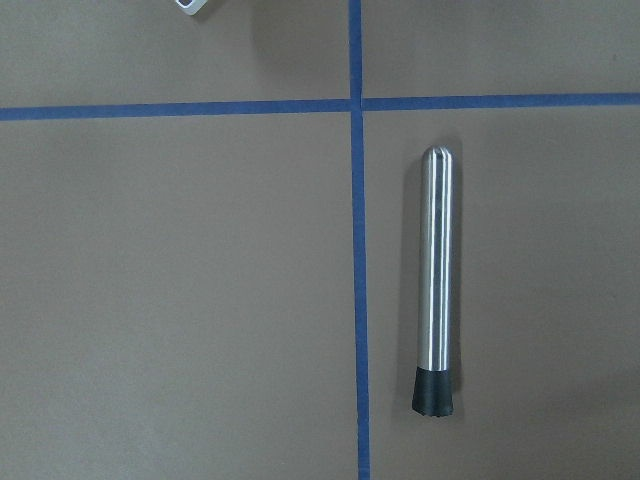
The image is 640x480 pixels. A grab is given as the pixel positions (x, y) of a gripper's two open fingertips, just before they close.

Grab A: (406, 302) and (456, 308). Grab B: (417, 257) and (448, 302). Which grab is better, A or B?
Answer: A

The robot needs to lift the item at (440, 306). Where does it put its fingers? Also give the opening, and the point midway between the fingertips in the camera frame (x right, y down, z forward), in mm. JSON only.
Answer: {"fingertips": [[404, 279], [460, 280]], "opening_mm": 45, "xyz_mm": [91, 30, 376]}

